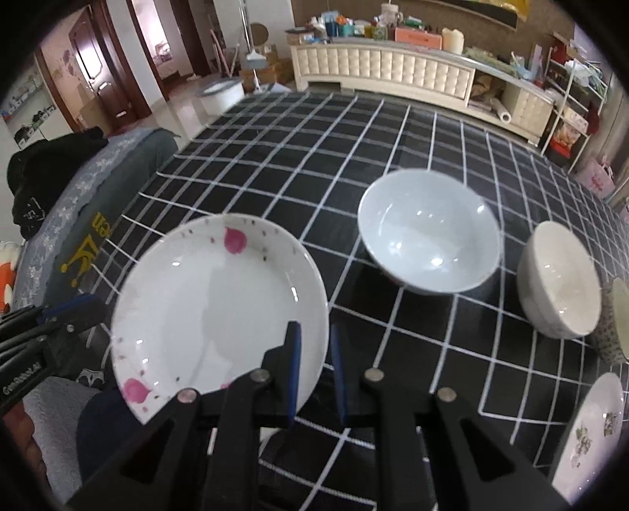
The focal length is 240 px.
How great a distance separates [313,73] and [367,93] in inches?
15.23

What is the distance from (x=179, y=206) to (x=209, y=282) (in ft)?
0.496

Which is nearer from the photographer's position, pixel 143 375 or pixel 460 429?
pixel 460 429

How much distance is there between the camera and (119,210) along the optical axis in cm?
44.1

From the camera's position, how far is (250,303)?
0.186m

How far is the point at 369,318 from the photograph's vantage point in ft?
0.608

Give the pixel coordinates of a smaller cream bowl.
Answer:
(558, 279)

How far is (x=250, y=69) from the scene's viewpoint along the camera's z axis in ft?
3.658

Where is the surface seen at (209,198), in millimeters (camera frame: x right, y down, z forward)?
(-134, -87, 274)

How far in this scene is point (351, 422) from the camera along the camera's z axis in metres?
0.065

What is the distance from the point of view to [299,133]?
0.323 meters

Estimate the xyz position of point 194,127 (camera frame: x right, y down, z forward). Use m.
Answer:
(-0.851, -0.974, 1.319)

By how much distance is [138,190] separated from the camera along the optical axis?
47.6 centimetres

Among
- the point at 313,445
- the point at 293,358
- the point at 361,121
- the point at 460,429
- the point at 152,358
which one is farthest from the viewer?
the point at 361,121

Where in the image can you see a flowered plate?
(590, 429)

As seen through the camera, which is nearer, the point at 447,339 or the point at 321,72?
the point at 447,339

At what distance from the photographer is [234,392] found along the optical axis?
67mm

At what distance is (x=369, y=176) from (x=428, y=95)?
4.634ft

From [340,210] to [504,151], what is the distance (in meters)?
0.330

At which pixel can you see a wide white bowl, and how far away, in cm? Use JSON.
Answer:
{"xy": [429, 240], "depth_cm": 19.6}
